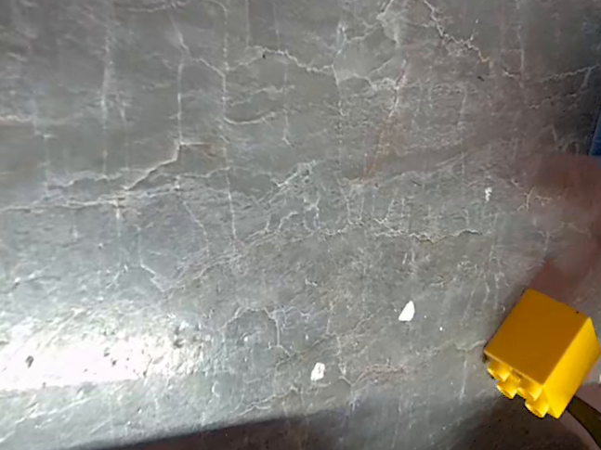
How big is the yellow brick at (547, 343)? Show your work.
Actual size ≈ 4.8 cm
Opposite edges: (512, 397), (571, 308)
Size in the image = √((571 - 512)² + (397 - 308)²) = 107 px
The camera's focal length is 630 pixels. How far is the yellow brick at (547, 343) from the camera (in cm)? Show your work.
Depth = focal length × actual size / size in the image = 630 × 4.8 / 107 = 28.3 cm
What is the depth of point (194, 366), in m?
0.200
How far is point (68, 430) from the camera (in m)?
0.180
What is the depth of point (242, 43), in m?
0.178
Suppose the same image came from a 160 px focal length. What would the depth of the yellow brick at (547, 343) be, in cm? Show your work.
Depth = focal length × actual size / size in the image = 160 × 4.8 / 107 = 7.2 cm
